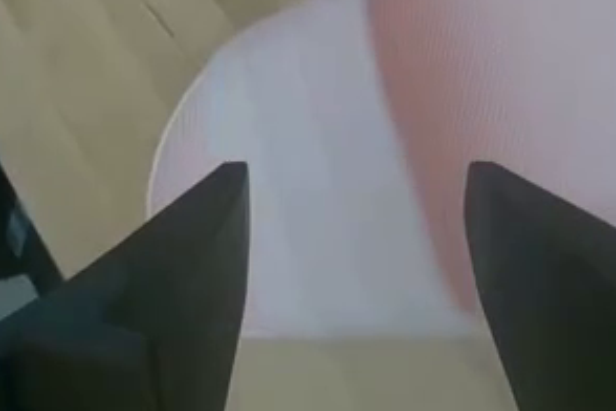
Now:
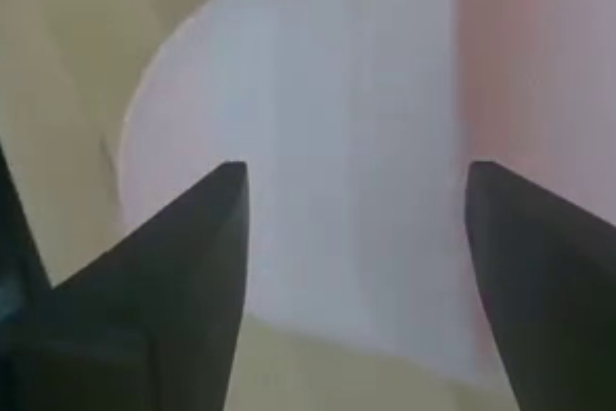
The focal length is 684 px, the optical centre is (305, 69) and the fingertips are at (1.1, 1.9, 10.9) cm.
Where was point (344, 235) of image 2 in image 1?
[337, 238]
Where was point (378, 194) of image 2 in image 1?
[353, 194]
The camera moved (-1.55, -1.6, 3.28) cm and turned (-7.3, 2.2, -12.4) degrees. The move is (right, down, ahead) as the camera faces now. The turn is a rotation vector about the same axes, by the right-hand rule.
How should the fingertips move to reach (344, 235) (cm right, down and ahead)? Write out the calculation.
Same point in image 1: (337, 238)
Lens distortion: small
With the camera's turn undone = (337, 238) rotated by (7.3, -2.2, 12.4) degrees = (284, 149)
Disparity in y = 149 - 235 = -86 px
Pixels from centre = 149 - 69 = 80 px
Depth = (focal length · move down - pixels from centre · move ahead) / disparity = (684 · (-1.6) - 80 · 3.28) / (-86) = (-1094.4 - 262.4) / (-86) = -1356.8 / (-86) = 15.8 cm
Right of the camera = (x - centre x) · depth / focal length = (344 - 305) · 15.8 / 684 = 0.9 cm
Down from the camera = (y - centre y) · depth / focal length = (235 - 69) · 15.8 / 684 = 3.8 cm
From the fingertips = (right, down, depth) - fingertips = (0.9, 3.8, 15.8) - (1.1, 1.9, 10.9) = (-0.2, 1.9, 4.9) cm
Between the fingers? no
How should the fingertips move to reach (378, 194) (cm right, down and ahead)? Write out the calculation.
Same point in image 1: (353, 194)
Lens distortion: small
With the camera's turn undone = (353, 194) rotated by (7.3, -2.2, 12.4) degrees = (308, 110)
Disparity in y = 110 - 194 = -84 px
Pixels from centre = 110 - 69 = 41 px
Depth = (focal length · move down - pixels from centre · move ahead) / disparity = (684 · (-1.6) - 41 · 3.28) / (-84) = (-1094.4 - 134.48) / (-84) = -1228.88 / (-84) = 14.6 cm
Right of the camera = (x - centre x) · depth / focal length = (378 - 305) · 14.6 / 684 = 1.6 cm
Down from the camera = (y - centre y) · depth / focal length = (194 - 69) · 14.6 / 684 = 2.7 cm
From the fingertips = (right, down, depth) - fingertips = (1.6, 2.7, 14.6) - (1.1, 1.9, 10.9) = (0.5, 0.8, 3.7) cm
Between the fingers? no
